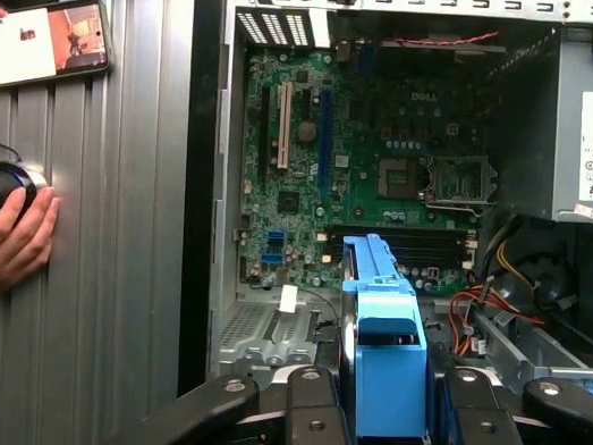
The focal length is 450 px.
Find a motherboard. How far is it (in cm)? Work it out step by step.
Pixel: (365, 143)
Edge pixels: (244, 162), (494, 173)
Apparent span = sqrt((494 - 244)**2 + (173 - 162)**2) = 250 px
Actual span ~ 24.9 cm
Depth = focal length * actual span / apparent span = 450 * 24.9 / 250 = 44.8 cm
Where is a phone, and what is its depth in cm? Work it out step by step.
Pixel: (56, 41)
Edge pixels: (38, 7), (48, 79)
Apparent span = sqrt((48 - 38)**2 + (79 - 7)**2) = 73 px
Actual span ~ 7.6 cm
Depth = focal length * actual span / apparent span = 450 * 7.6 / 73 = 46.8 cm
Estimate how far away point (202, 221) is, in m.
0.30
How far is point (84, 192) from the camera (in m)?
0.48
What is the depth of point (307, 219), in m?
0.46
